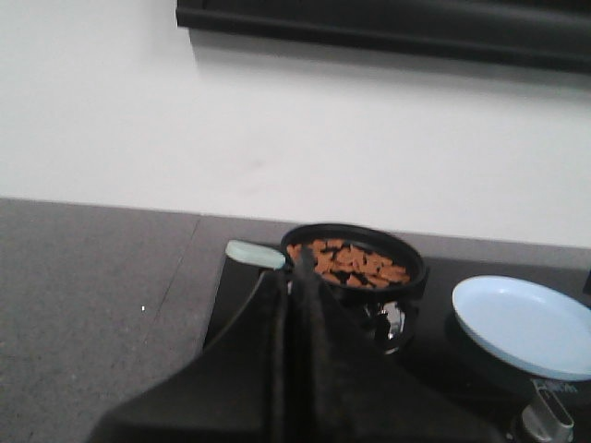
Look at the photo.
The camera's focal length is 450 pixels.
Report the depth value at the round black frying pan seen at (x=355, y=263). Answer in millimeters. Looks like 524 millimetres.
What is the direct line distance between the round black frying pan seen at (x=355, y=263) and pixel (x=248, y=317) (millimeters)? 436 millimetres
Give an estimate of the distance between pixel (x=300, y=302) and pixel (x=554, y=53). Answer in millimeters. Best guess: 678 millimetres.
So which is further, pixel (x=381, y=204) or pixel (x=300, y=302)? The farther one is pixel (x=381, y=204).
i need the depth for pixel (x=417, y=176)
Answer in millimeters. Approximately 778 millimetres.
